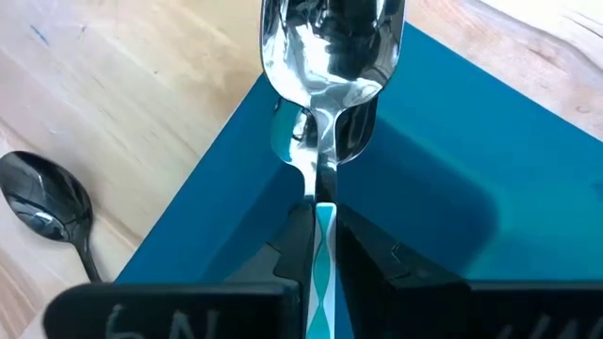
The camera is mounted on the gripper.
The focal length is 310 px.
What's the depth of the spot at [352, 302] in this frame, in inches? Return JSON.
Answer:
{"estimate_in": 3.3}
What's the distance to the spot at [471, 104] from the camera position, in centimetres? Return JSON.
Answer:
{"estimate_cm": 10.7}
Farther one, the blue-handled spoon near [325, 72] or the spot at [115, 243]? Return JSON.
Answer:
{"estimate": "spot at [115, 243]"}
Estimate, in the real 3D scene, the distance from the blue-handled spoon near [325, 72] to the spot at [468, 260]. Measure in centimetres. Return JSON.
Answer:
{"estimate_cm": 11.7}
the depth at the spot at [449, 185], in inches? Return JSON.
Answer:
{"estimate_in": 6.0}
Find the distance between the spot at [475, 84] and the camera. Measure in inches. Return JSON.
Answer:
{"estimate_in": 3.9}
